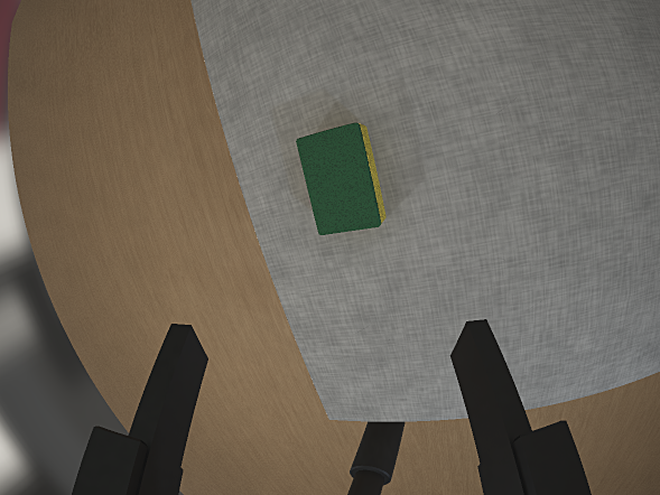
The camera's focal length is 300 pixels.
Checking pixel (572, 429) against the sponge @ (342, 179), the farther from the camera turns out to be pixel (572, 429).
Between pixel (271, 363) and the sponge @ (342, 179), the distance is 51 inches.
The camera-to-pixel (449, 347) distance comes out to 14 inches.
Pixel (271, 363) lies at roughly 54 inches from the camera.
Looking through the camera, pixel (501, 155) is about 11 inches away.
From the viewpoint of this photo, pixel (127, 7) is 40 inches away.
